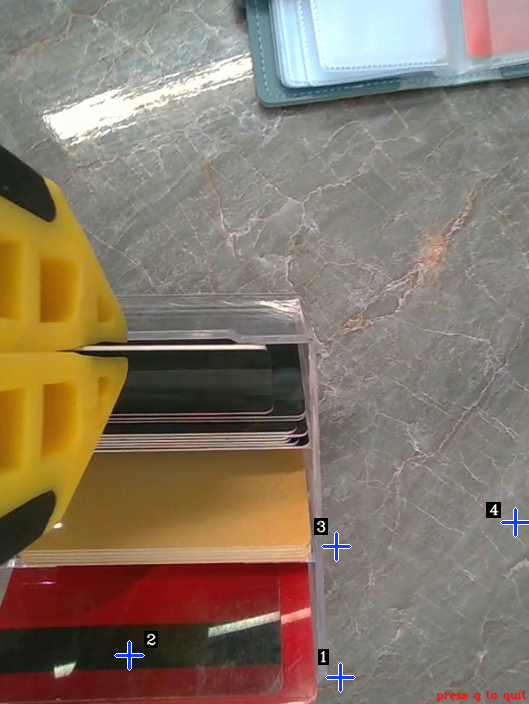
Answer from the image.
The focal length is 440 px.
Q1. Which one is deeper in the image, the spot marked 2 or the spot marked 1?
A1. spot marked 1

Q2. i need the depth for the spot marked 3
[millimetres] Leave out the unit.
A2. 187

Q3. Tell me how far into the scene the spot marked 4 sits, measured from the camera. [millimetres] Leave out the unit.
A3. 188

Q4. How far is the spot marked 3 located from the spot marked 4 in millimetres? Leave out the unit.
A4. 78

